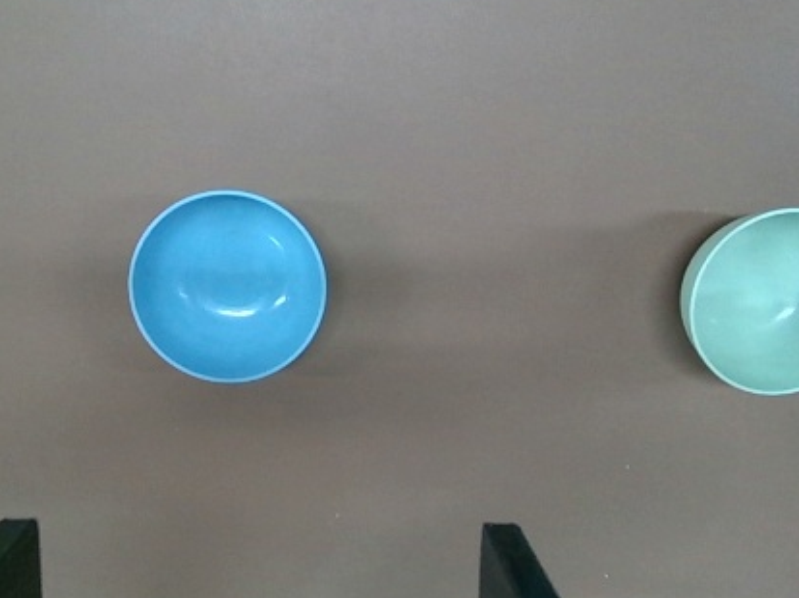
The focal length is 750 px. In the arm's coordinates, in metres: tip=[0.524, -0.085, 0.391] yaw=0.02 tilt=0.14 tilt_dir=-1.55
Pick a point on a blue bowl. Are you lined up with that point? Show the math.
Blue bowl: pixel (224, 269)
Going straight down, the gripper lands at: (295, 227)
Offset right in the image ≈ -0.053 m
Offset up in the image ≈ -0.035 m
Image right, in the arm's axes = (cos(yaw), sin(yaw)) = (cos(0.02), sin(0.02)) = (1.000, 0.020)
Image up, in the arm's axes = (-sin(yaw), cos(yaw)) = (-0.020, 1.000)
Move = offset right × image right + offset up × image up = -0.053 × (1.000, 0.020) + (-0.035) × (-0.020, 1.000) = (-0.052, -0.036) m
Target = tip + move = (0.524, -0.085) + (-0.052, -0.036) = (0.472, -0.121) m
Length of the move = √((-0.052)² + (-0.036)²) = 0.063 m
Lined up (within 0.02 m)? 0.063 ≥ 0.02, so no
